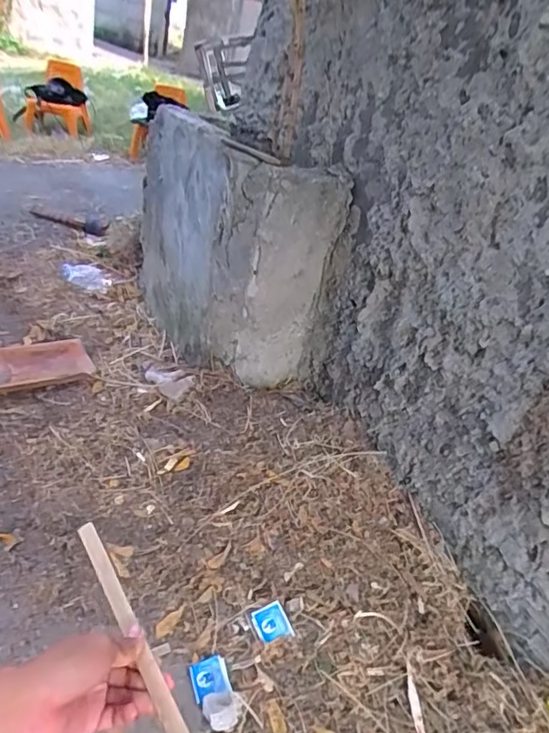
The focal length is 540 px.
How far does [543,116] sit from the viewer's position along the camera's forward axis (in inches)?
34.53

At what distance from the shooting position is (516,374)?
0.950 meters

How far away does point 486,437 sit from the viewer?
1012mm

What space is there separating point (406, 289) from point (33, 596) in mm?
935

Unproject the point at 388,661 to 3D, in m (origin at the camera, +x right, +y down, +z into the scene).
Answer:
(0.194, 0.501, 0.879)

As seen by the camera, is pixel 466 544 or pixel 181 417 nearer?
pixel 466 544

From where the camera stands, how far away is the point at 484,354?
1005 mm

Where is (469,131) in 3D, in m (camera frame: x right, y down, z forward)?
(0.349, -0.418, 0.988)

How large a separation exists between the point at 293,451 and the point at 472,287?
0.532m

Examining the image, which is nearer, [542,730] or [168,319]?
[542,730]

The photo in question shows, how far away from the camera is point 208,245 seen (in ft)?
4.414

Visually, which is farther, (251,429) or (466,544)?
(251,429)

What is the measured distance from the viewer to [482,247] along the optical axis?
38.68 inches

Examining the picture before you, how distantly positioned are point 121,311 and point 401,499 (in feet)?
3.546

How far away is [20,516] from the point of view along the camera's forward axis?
105.3 centimetres

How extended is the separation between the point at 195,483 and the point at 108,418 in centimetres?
29.1

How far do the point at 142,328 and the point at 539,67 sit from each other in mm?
1215

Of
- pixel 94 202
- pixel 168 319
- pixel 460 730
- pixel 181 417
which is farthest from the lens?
pixel 94 202

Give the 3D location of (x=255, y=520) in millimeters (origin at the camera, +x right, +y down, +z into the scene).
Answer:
(-39, 319, 1090)

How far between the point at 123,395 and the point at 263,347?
38.1 cm

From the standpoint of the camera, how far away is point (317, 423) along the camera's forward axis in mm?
1303

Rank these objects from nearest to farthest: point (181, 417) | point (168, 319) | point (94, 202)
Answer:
point (181, 417)
point (168, 319)
point (94, 202)

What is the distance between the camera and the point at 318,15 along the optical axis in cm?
130.9
